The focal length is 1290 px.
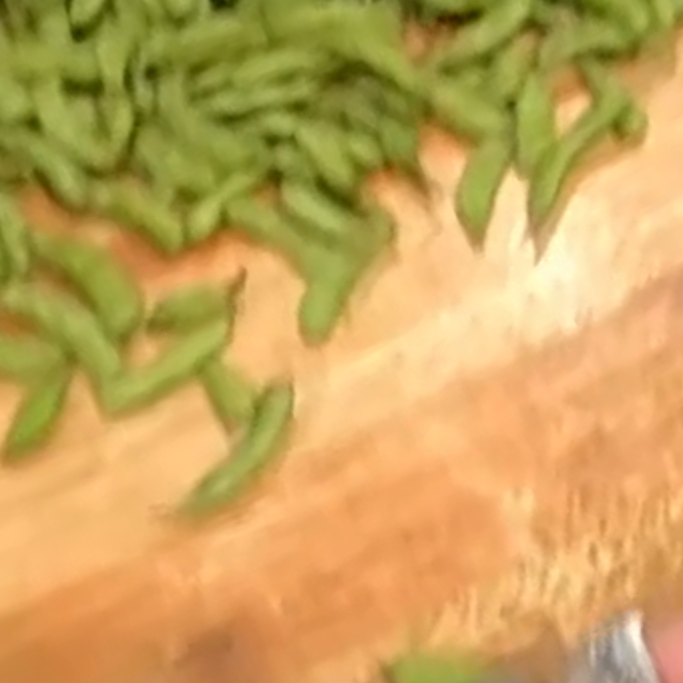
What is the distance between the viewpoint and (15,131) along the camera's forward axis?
0.477 m

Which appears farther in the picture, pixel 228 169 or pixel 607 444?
pixel 228 169

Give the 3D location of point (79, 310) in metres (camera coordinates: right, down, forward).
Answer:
(-0.085, -0.009, 0.440)

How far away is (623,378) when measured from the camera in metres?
0.398

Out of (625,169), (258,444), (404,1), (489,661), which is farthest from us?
(404,1)

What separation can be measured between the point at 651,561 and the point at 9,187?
25.7 cm

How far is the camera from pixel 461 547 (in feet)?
1.226

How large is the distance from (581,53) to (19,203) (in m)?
0.206

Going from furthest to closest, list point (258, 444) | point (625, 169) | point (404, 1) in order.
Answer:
point (404, 1)
point (625, 169)
point (258, 444)

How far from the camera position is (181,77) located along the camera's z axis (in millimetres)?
480

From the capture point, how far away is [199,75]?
1.567ft

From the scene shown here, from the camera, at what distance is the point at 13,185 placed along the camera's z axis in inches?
18.54

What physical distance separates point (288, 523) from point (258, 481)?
18mm

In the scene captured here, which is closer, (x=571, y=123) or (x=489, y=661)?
(x=489, y=661)

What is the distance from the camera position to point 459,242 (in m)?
0.441

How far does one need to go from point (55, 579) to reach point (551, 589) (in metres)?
0.147

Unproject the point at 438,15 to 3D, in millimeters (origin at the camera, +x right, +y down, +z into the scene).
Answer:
(37, -121, 492)

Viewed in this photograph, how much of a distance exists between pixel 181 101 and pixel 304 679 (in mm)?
216

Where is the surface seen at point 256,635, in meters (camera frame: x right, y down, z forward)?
(-0.024, 0.084, 0.369)

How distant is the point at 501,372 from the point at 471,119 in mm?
104

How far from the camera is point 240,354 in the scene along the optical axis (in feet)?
1.396

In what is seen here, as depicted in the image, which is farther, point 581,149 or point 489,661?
point 581,149

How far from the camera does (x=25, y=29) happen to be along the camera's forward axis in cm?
51.9
